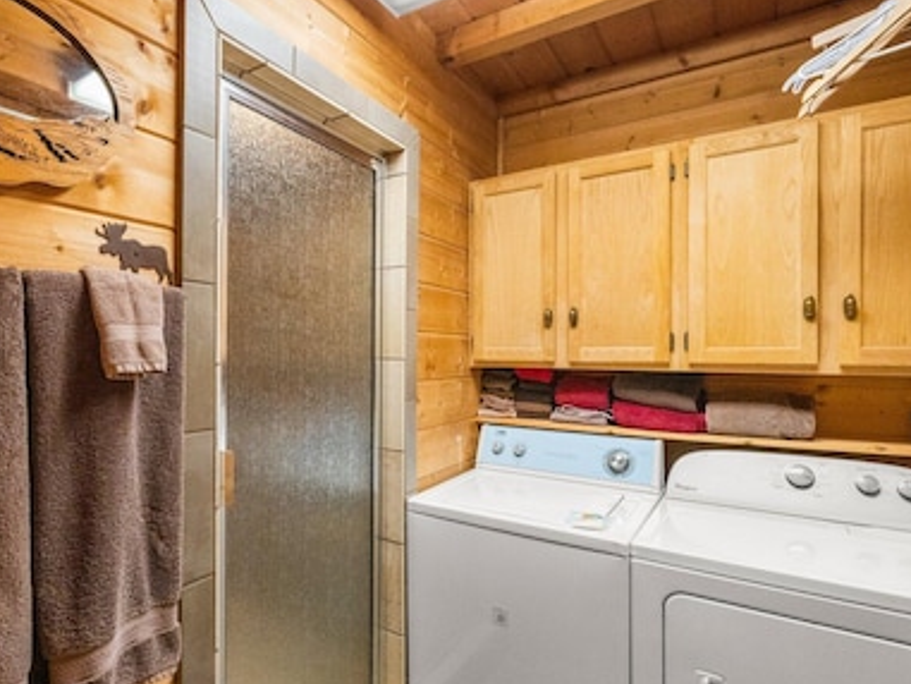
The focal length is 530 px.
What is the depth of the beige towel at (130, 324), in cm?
89.2
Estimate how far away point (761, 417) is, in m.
1.807
